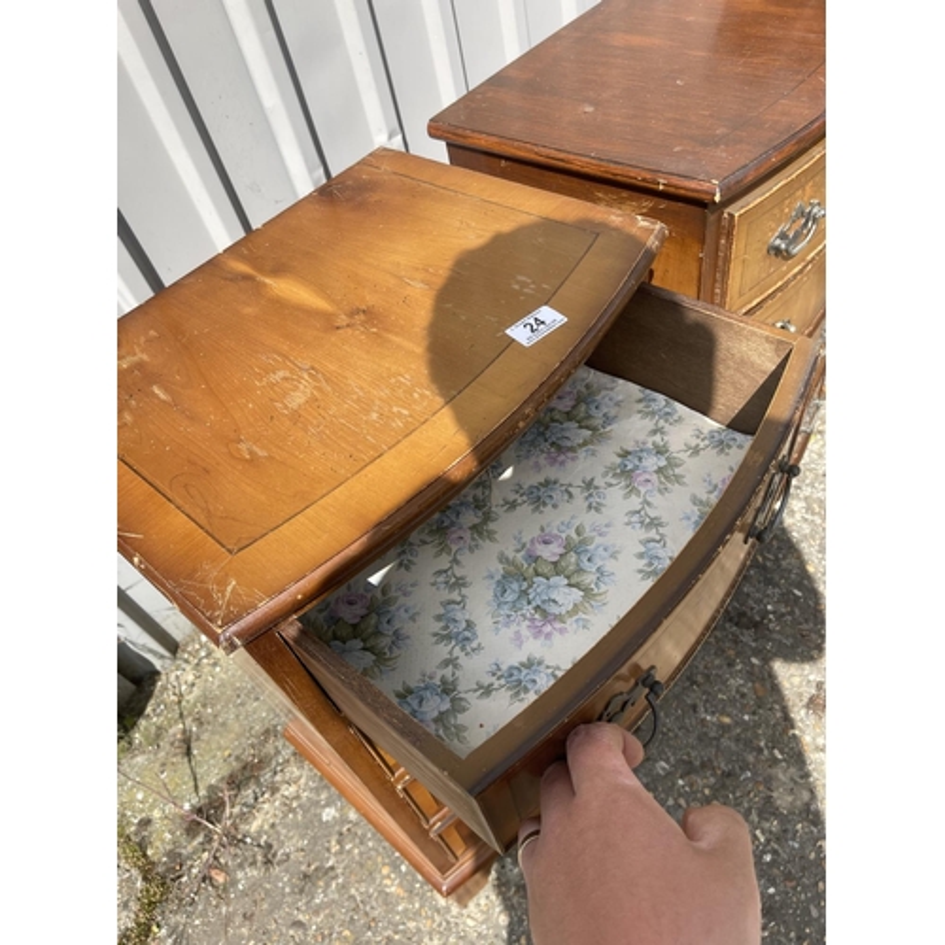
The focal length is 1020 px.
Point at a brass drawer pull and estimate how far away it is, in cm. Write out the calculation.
Position in the image: (770, 498)
Opposite edges: (758, 543), (792, 463)
Span in the image = √((792 − 758)² + (543 − 463)²) = 87 px
Actual span ≈ 6.2 cm
Depth = focal length × actual span / span in the image = 1020 × 6.2 / 87 = 72.7 cm
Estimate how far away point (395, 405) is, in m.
0.692
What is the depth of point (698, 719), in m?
1.053
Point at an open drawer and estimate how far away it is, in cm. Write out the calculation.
Position in the image: (569, 560)
Opposite edges: (388, 753), (781, 333)
Span in the image = √((781 − 388)² + (753 − 333)²) = 575 px
Actual span ≈ 43.6 cm
Depth = focal length × actual span / span in the image = 1020 × 43.6 / 575 = 77.3 cm
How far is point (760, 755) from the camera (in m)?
1.021
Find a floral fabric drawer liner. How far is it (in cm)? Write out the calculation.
Position in the image: (532, 556)
Opposite edges: (380, 688), (702, 416)
Span in the image = √((702 − 380)² + (688 − 416)²) = 422 px
Actual span ≈ 32.9 cm
Depth = focal length × actual span / span in the image = 1020 × 32.9 / 422 = 79.5 cm
